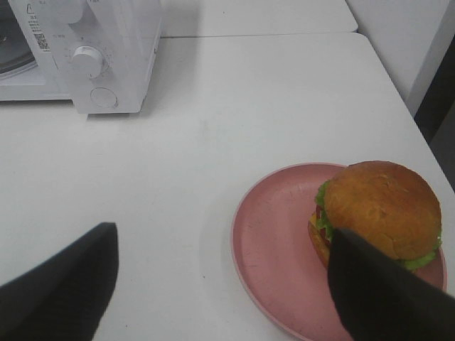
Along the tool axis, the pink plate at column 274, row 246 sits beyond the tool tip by 22.0 cm.
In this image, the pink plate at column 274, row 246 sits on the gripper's right.
